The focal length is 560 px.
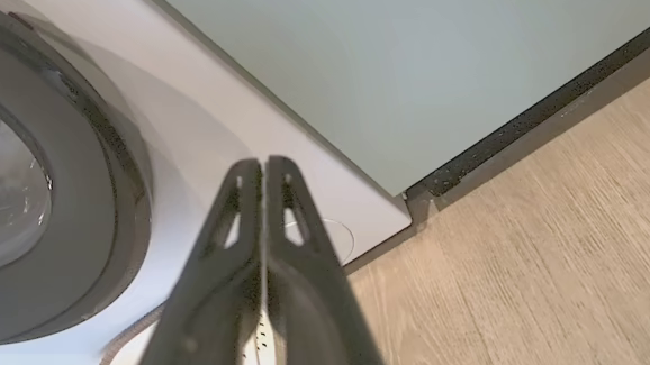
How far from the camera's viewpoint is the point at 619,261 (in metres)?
0.525

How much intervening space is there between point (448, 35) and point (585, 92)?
198mm

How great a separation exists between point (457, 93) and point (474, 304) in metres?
0.216

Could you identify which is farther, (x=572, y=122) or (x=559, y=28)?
(x=572, y=122)

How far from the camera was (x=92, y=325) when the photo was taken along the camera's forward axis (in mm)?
688

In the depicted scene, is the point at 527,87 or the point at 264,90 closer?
the point at 264,90

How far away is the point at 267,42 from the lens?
449 millimetres

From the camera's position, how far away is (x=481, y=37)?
0.490 m

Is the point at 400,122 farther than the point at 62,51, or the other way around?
the point at 400,122

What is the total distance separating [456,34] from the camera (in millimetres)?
483

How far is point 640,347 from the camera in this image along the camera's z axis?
483 mm

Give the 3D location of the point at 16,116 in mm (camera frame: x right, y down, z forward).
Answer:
(-256, -53, 429)

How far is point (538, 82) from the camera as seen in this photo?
54.2 centimetres

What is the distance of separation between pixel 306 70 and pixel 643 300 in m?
0.341

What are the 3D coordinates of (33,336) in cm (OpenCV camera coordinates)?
(-33.9, 18.0, 63.4)

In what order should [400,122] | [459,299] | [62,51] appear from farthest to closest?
[459,299] → [400,122] → [62,51]

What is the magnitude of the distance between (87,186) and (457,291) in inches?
15.30

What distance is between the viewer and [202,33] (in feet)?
1.433

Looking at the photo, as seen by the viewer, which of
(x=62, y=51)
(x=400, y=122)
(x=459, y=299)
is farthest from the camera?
(x=459, y=299)

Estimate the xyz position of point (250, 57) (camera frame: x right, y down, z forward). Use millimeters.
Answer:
(-64, -106, 457)

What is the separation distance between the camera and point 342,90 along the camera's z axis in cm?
50.0

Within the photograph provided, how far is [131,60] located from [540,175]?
43.9 cm

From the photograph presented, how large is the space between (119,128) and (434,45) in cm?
29.2
